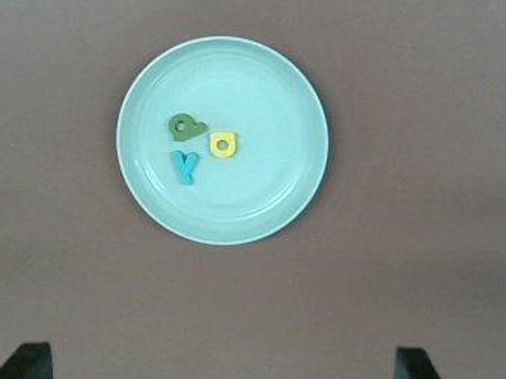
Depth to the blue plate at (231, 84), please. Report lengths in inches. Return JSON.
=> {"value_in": 21.9}
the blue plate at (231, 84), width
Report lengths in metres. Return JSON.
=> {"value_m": 0.199}
